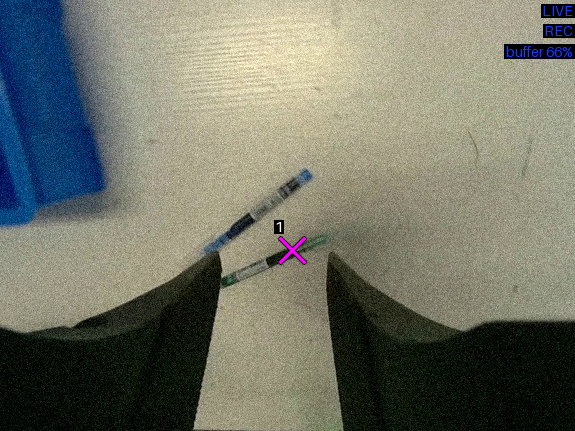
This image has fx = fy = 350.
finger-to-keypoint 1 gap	14.5 cm
